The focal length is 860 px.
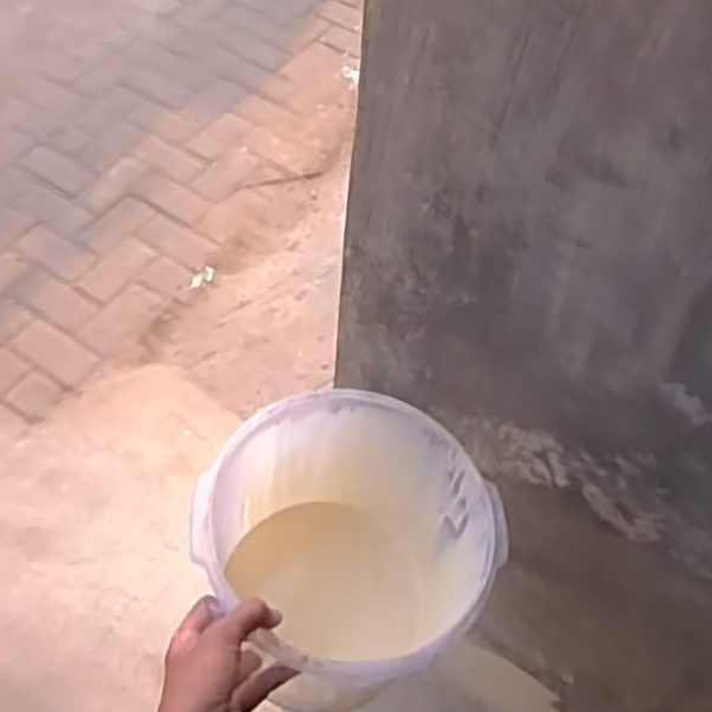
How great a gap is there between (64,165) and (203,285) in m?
0.624

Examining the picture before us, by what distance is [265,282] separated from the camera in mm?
2212

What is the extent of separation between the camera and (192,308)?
2.083 m

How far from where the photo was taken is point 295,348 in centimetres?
207.2

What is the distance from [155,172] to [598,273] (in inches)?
77.37

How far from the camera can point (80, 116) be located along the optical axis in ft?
8.005

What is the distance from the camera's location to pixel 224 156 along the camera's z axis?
7.872 feet

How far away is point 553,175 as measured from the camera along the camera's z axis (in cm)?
58.3

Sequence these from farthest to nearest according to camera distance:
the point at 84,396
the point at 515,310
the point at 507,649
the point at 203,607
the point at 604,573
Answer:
the point at 84,396, the point at 507,649, the point at 604,573, the point at 515,310, the point at 203,607

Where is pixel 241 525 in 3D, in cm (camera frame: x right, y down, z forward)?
(-10.0, 14.7, 76.4)

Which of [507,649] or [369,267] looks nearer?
[369,267]

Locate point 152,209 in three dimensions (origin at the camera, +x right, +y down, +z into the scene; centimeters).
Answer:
(-55.5, -39.9, 232.2)

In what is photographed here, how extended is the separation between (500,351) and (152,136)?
1.900 metres

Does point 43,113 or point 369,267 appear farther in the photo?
point 43,113

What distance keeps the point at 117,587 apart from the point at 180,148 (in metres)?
1.283

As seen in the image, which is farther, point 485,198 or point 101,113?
point 101,113

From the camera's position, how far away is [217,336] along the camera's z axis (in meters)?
2.039

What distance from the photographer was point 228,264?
2.245 m

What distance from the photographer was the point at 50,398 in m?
1.982

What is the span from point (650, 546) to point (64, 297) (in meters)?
1.655

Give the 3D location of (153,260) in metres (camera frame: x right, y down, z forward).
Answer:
(-0.507, -0.239, 2.144)

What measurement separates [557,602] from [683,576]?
0.697ft

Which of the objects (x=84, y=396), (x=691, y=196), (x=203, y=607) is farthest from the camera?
(x=84, y=396)
